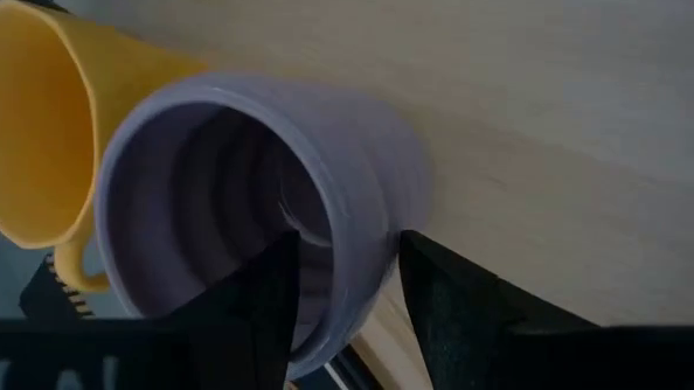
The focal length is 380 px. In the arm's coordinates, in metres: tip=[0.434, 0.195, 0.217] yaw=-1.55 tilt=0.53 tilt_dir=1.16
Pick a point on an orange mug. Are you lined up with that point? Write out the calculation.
Orange mug: at (27, 122)
Going straight down, the gripper lands at: (416, 209)
Error right in the image ≈ -0.135 m
Error up in the image ≈ 0.039 m
Image right, in the arm's axes = (cos(yaw), sin(yaw)) = (cos(-1.55), sin(-1.55)) = (0.021, -1.000)
Image up, in the arm's axes = (-sin(yaw), cos(yaw)) = (1.000, 0.021)
Move = error right × image right + error up × image up = -0.135 × (0.021, -1.000) + 0.039 × (1.000, 0.021) = (0.036, 0.136) m
Goal = tip + move = (0.434, 0.195) + (0.036, 0.136) = (0.470, 0.331) m
Distance to move = √(0.036² + 0.136²) = 0.141 m
Lined up (within 0.02 m)? 0.141 ≥ 0.02, so no
